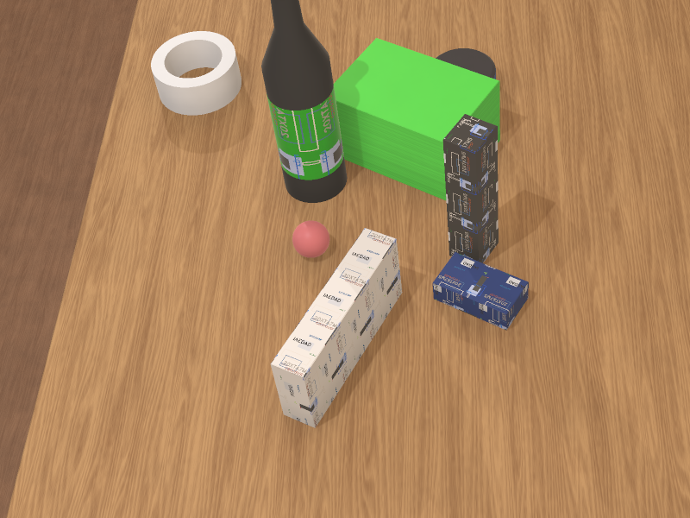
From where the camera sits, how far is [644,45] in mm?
1553

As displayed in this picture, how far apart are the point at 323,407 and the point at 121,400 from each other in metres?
0.221

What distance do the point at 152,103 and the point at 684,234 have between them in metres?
0.701

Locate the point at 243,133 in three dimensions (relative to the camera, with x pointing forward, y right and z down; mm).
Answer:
(1524, -129, -160)

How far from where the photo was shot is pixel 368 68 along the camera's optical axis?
143.1 centimetres

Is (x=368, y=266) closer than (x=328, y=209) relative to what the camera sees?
Yes

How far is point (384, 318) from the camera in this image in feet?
4.281

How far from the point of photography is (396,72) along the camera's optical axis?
55.93 inches

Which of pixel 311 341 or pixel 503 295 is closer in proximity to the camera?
pixel 311 341

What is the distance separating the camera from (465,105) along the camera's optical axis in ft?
4.502

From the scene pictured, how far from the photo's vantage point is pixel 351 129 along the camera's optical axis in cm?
142.1

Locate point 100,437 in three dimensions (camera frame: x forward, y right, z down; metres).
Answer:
(1.248, -0.255, 0.186)

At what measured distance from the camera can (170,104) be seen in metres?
1.556

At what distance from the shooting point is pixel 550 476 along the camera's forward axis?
116.5 cm

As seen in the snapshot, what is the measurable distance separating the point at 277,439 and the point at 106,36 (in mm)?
2155

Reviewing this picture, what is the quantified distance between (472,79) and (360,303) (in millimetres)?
335

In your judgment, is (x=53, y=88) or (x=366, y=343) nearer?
(x=366, y=343)
